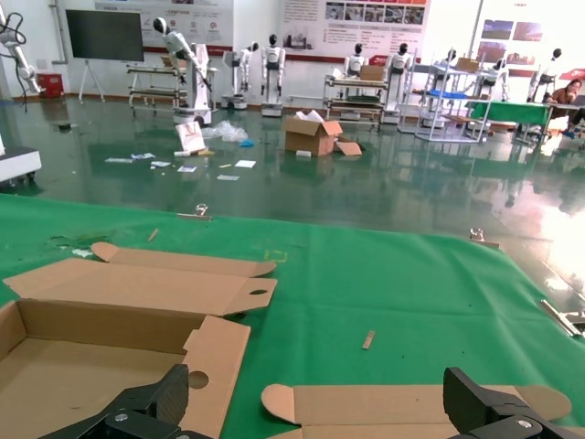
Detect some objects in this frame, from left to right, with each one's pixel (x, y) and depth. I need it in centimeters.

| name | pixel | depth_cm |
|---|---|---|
| white humanoid robot | [18, 163] | 261.8 |
| red box | [52, 84] | 595.7 |
| open brown cardboard box | [79, 333] | 40.5 |
| black display screen | [101, 35] | 571.8 |
| white paper bag | [190, 133] | 380.2 |
| white humanoid robot | [196, 107] | 514.7 |
| metal binder clip | [200, 210] | 80.1 |
| clear plastic bag | [228, 133] | 471.0 |
| white humanoid robot | [239, 63] | 600.3 |
| white paper sheet | [246, 164] | 373.8 |
| white humanoid robot | [273, 57] | 586.8 |
| open brown cardboard box | [318, 138] | 398.9 |
| white humanoid robot | [396, 65] | 557.1 |
| open brown cardboard box | [413, 412] | 34.7 |
| white humanoid robot | [547, 74] | 516.6 |

